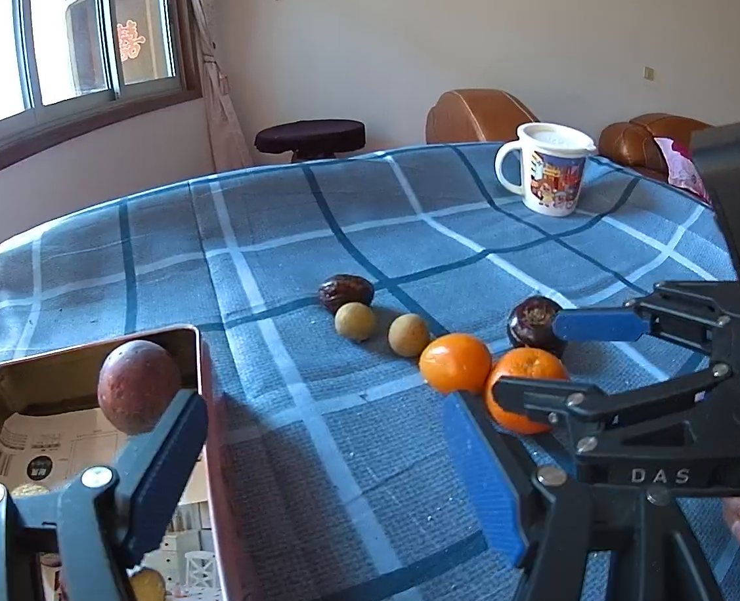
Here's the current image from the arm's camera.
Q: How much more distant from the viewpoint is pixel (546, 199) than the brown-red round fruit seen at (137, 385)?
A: Close to 28.3 cm.
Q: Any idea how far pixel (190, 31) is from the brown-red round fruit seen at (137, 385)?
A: Somewhere around 239.7 cm.
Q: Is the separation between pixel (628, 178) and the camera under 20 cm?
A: Nope.
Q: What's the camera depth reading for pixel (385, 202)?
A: Maybe 43.7 cm.
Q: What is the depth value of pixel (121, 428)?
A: Around 16.7 cm.
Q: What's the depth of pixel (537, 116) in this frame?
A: Pixel (537, 116) sits about 222.5 cm away.
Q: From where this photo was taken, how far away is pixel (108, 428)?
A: It's 19.0 cm away.
